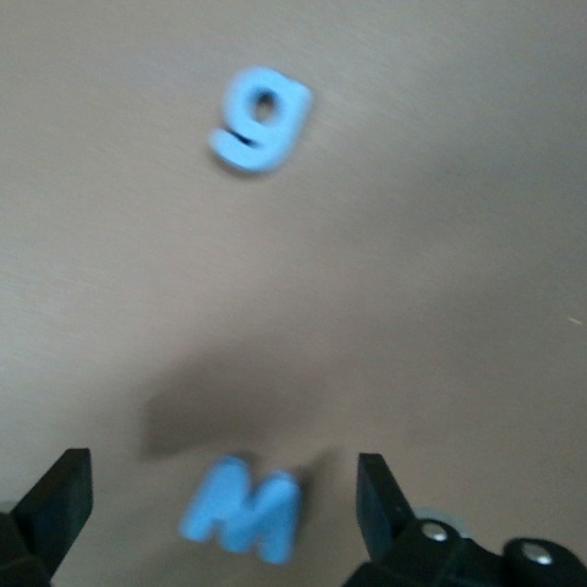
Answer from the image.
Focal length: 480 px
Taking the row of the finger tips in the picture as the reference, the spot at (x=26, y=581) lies below it.
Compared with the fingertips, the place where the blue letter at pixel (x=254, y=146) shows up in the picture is higher.
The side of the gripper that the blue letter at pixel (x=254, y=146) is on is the right.
